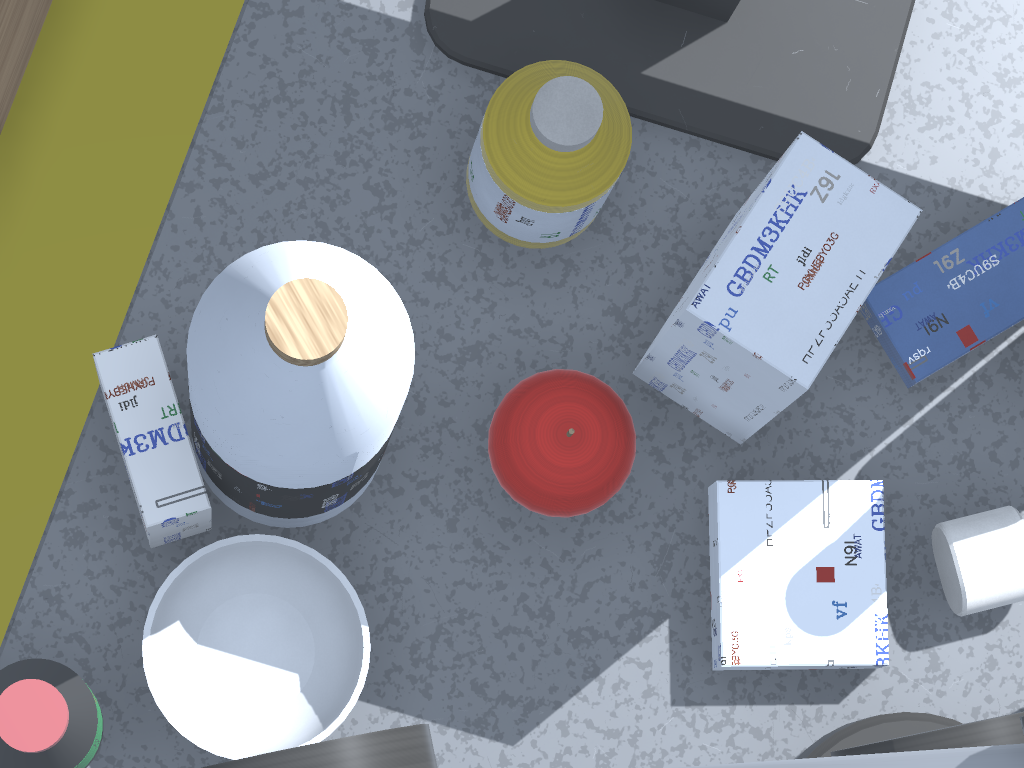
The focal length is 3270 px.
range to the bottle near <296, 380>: 1.21 m.
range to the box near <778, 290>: 1.34 m.
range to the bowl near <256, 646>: 1.47 m.
